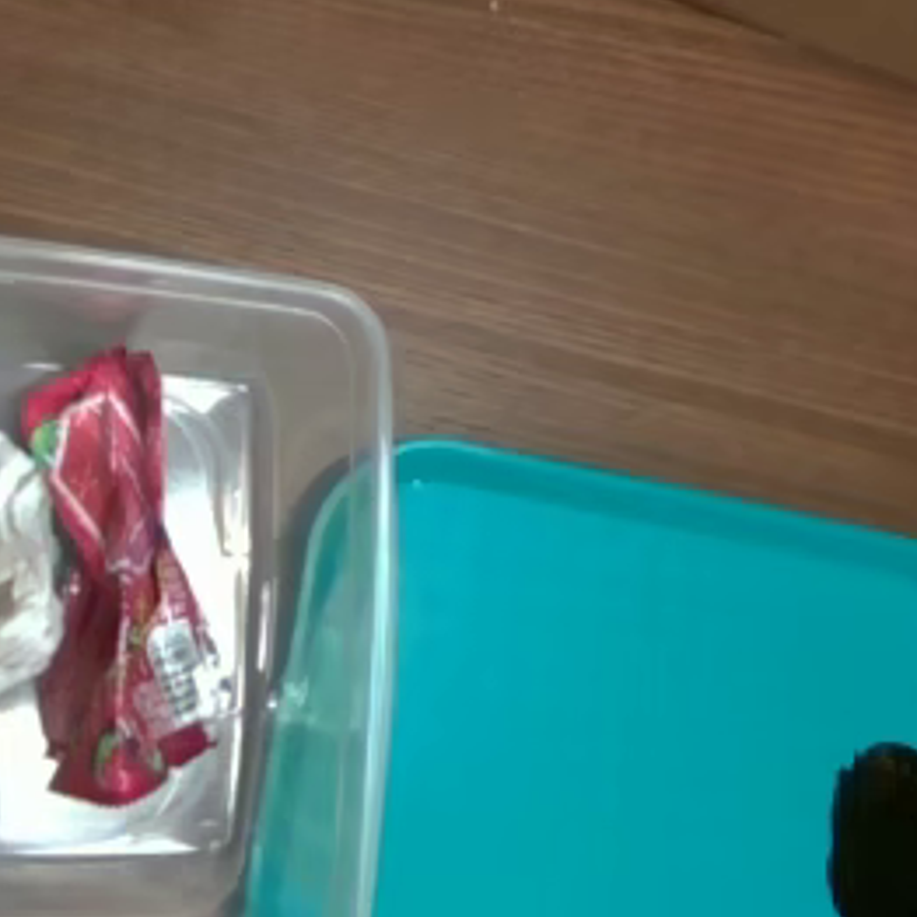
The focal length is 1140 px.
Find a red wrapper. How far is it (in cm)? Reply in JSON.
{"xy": [127, 687], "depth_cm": 34.3}
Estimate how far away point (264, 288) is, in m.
0.310
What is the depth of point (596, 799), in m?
0.423
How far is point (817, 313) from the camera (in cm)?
48.8
